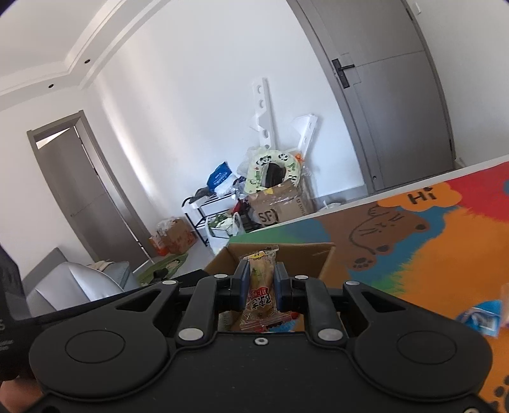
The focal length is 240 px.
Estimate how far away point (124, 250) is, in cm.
249.0
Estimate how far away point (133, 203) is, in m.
2.483
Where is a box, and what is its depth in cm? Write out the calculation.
Position in the image: (282, 202)
Edges: (254, 214), (304, 194)
Span in the image = √((304 - 254)² + (214 - 194)²) = 54 px
Actual span ≈ 40.6 cm
Distance = focal length × actual span / span in the image = 240 × 40.6 / 54 = 180.4 cm
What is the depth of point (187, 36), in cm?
154.7
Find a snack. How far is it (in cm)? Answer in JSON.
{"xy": [260, 313], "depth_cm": 12.9}
